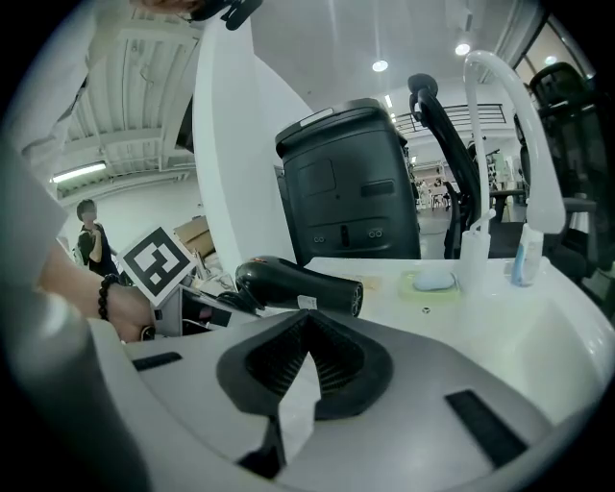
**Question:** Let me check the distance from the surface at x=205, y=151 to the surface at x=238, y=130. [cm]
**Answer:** Best guess: 14.6 cm.

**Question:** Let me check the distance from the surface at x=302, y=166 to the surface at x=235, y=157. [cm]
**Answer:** Best guess: 27.0 cm.

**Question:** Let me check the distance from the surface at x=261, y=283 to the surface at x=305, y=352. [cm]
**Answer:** Best guess: 12.0 cm.

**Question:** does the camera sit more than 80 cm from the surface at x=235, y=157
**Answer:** No

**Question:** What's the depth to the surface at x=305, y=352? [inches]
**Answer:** Roughly 3.7 in.

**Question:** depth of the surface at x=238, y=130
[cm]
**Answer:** It's roughly 42.9 cm from the lens.

